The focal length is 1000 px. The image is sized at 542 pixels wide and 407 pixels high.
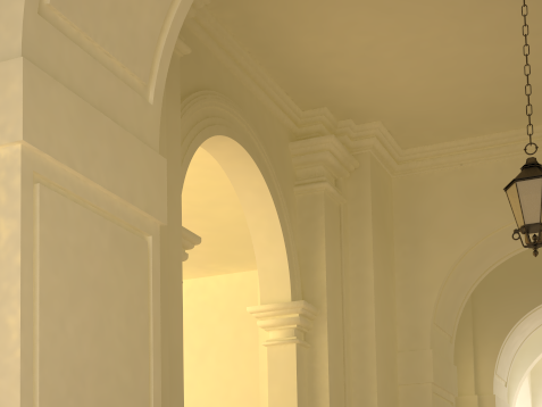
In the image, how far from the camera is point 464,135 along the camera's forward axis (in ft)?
42.7

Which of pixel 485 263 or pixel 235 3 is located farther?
pixel 485 263

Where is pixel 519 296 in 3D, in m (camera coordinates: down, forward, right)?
(1.53, 16.94, 4.19)

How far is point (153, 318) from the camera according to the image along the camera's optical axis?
19.8 ft

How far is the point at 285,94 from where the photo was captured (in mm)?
11761

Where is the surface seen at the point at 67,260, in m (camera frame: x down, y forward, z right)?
(0.29, 5.27, -1.06)

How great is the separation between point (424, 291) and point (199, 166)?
3531 millimetres

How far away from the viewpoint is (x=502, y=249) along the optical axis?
13.6 m

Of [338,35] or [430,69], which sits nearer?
[338,35]

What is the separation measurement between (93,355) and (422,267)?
8222mm

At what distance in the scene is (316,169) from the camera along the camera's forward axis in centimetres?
1207

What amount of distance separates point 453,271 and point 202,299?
286 inches

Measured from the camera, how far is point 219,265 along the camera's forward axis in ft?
61.2

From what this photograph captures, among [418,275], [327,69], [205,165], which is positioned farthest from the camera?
[205,165]

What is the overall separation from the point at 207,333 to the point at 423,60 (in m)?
9.20

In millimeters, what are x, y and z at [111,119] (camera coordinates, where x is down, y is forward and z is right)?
(-462, 5964, -912)

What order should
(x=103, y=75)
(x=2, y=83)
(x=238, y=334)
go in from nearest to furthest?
(x=2, y=83) → (x=103, y=75) → (x=238, y=334)

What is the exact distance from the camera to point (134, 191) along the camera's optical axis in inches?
236

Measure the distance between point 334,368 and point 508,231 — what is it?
323cm

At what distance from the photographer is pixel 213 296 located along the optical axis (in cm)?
1920

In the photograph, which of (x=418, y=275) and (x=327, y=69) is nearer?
(x=327, y=69)

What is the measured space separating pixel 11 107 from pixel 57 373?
132cm

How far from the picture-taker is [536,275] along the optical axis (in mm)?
16946
